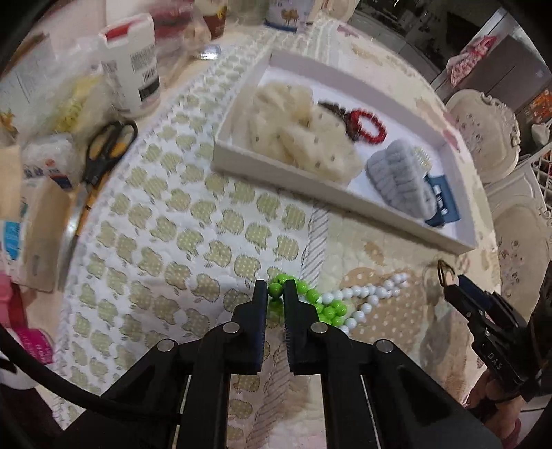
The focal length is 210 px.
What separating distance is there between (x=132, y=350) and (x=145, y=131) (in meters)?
0.19

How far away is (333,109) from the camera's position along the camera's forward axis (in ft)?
0.72

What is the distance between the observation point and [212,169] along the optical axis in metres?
0.16

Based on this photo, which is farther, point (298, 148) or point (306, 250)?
point (306, 250)

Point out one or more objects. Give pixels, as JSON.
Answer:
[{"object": "white bead string", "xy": [366, 294]}, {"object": "green bead bracelet", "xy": [313, 294]}]

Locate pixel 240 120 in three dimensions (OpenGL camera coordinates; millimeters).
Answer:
(-31, 97, -166)

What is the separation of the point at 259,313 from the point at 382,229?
0.15m

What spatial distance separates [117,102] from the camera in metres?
0.13

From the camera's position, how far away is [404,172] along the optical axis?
0.17 m

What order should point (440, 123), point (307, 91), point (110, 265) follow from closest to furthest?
point (110, 265) < point (307, 91) < point (440, 123)

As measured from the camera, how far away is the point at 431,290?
187 millimetres

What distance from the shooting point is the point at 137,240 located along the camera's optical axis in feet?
0.43

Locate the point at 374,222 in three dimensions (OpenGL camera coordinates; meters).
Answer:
(0.095, 0.009, -0.190)

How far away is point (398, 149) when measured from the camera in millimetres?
168

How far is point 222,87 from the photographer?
199 mm

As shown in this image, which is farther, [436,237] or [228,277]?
[436,237]

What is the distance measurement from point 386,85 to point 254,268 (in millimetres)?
450

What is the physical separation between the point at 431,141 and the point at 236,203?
1.168ft
